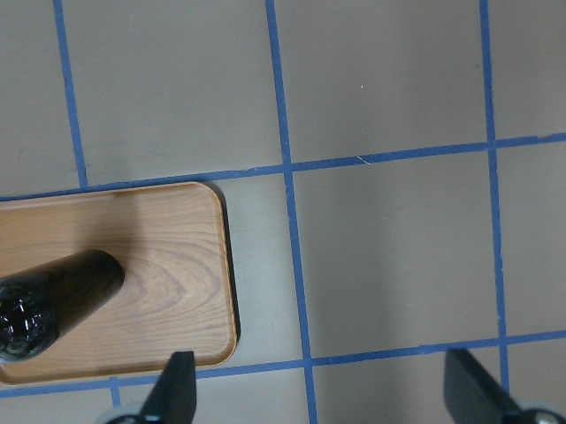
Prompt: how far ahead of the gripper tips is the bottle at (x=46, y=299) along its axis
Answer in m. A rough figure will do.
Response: 0.18

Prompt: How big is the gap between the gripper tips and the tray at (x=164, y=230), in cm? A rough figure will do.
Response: 37

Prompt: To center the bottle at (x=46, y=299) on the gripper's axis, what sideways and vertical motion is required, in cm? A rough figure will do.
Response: left: 22, then down: 4

